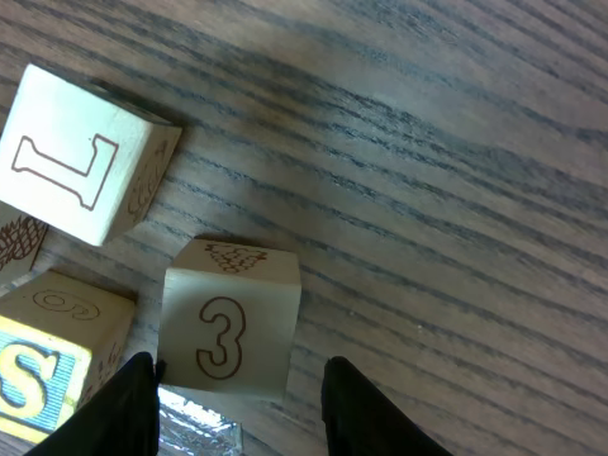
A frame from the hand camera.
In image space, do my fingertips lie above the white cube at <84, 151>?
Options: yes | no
no
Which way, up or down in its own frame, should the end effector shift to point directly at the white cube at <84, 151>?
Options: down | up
up
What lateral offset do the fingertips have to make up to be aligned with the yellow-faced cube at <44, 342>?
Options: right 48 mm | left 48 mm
left 48 mm
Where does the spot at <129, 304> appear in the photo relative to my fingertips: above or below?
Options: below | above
above
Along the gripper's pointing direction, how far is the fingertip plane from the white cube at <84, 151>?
13 mm
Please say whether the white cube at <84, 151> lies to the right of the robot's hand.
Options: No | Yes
No
